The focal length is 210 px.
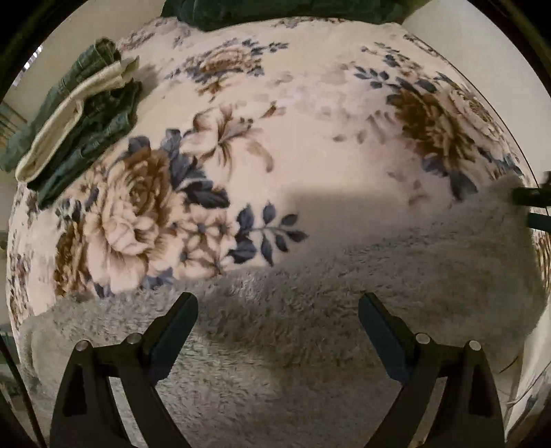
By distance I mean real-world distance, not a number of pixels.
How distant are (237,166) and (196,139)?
0.075 metres

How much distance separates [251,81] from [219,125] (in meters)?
0.089

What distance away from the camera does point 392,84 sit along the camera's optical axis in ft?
0.730

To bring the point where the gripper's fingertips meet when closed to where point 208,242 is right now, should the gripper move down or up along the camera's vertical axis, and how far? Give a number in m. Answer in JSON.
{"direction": "up", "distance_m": 0.028}

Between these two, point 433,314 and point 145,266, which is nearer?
point 433,314

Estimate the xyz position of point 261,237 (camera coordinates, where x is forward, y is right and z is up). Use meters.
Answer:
(0.192, -0.013, -0.003)

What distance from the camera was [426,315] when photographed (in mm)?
156

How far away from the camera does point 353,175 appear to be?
0.200 metres

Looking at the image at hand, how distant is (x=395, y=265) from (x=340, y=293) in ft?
0.193

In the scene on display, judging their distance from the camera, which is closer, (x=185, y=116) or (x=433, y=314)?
(x=433, y=314)

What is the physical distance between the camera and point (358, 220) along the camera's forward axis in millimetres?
190

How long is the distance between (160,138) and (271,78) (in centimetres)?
17.3

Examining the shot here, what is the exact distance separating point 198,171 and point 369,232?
185 millimetres

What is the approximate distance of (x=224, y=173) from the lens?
212mm

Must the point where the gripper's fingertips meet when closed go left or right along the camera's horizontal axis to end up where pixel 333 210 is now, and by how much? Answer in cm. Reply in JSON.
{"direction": "right", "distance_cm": 5.3}

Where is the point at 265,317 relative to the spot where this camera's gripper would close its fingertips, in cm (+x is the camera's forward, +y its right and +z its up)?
(4.2, -0.9, -3.6)

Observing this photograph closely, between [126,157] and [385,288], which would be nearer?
[385,288]

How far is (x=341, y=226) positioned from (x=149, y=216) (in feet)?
0.668

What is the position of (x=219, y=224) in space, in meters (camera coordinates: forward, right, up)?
(0.199, -0.055, 0.010)

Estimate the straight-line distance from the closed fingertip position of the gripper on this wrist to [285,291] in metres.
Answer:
0.050

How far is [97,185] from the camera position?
236mm

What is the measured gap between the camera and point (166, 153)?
9.03 inches

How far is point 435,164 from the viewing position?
0.190 meters

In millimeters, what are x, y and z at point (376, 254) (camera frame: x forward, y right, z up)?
(179, 90, -17)

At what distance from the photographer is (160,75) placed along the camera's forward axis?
0.898 ft
